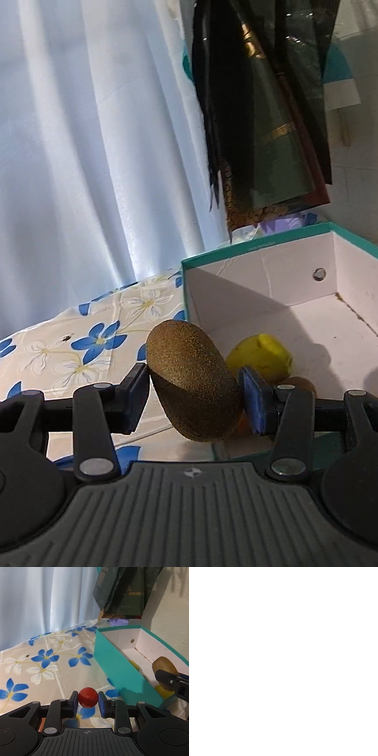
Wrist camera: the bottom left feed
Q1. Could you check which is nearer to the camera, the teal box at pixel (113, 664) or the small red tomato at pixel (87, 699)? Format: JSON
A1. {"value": "small red tomato"}

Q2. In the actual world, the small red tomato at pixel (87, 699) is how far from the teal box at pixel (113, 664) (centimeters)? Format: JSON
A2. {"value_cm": 21.4}

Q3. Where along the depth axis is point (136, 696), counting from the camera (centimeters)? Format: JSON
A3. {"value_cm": 27.0}

